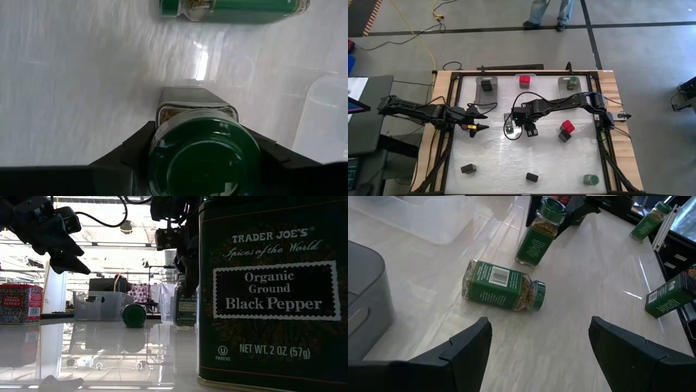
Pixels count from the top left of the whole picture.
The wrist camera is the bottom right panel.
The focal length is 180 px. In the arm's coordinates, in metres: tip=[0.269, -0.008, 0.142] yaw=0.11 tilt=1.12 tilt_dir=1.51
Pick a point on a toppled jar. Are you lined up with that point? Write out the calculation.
Toppled jar: at (503, 285)
Where the gripper would land if lowered vertically: (495, 384)
Gap right in the image: about -0.013 m, after correcting for the viewing angle (in raw pixels, the point is right of the landing spot)
Gap up in the image: about 0.101 m
Image right, in the arm's axes = (cos(yaw), sin(yaw)) = (cos(0.11), sin(0.11)) = (0.994, 0.110)
Image up, in the arm's axes = (-sin(yaw), cos(yaw)) = (-0.110, 0.994)
Move = gap right * image right + gap up * image up = -0.013 * (0.994, 0.110) + 0.101 * (-0.110, 0.994) = (-0.024, 0.099) m
New position = tip + move = (0.269, -0.008) + (-0.024, 0.099) = (0.245, 0.091) m
Distance to move = sqrt((-0.024)^2 + 0.099^2) = 0.102 m
Lined up (within 0.02 m)? 0.102 >= 0.02, so no
